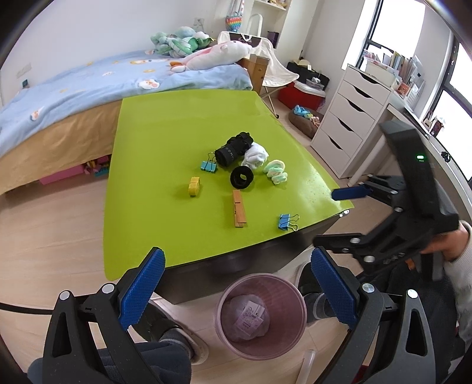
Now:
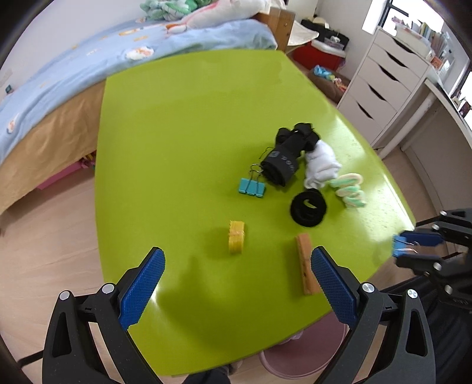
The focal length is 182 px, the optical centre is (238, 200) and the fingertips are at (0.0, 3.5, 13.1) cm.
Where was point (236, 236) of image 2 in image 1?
[193, 184]
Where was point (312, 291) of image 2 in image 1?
[240, 222]
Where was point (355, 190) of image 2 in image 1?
[278, 170]
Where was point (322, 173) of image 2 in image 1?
[251, 157]
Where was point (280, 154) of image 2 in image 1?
[225, 147]
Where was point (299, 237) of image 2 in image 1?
[233, 191]
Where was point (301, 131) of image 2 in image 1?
[241, 136]
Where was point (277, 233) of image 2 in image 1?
[220, 191]
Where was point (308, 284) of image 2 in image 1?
[237, 218]
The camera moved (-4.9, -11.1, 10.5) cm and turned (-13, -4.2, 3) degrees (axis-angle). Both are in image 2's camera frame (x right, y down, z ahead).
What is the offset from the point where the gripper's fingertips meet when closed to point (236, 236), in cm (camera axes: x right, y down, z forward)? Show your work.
In image 1: (193, 184)
Lens distortion: small
Without the rotation = (193, 184) rotated by (13, 4.2, -3) degrees = (203, 144)
Parallax in y = 144 - 236 = -92 px
Pixels from centre = 144 - 200 = -56 px
Depth = (focal length * move down - pixels from centre * move ahead) / parallax = (182 * (-11.1) - (-56) * 10.5) / (-92) = (-2020.2 - (-588)) / (-92) = -1432.2 / (-92) = 15.6 cm
Right of the camera ~ -0.1 cm
Down from the camera ~ 3.2 cm
Offset = (right, down, depth) - fingertips = (-0.1, 3.2, 15.6) - (0.0, 3.5, 13.1) = (-0.1, -0.3, 2.5) cm
Would closing now pinch that exact spot? no
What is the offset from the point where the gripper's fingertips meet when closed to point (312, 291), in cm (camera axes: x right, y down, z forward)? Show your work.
In image 1: (240, 222)
Lens distortion: too large to triangulate
Depth by eye ~ 14.4 cm
Right of the camera ~ 7.0 cm
Down from the camera ~ 8.5 cm
Offset = (right, down, depth) - fingertips = (7.0, 8.5, 14.4) - (0.0, 3.5, 13.1) = (7.0, 5.0, 1.3) cm
Would closing now pinch that exact spot? no
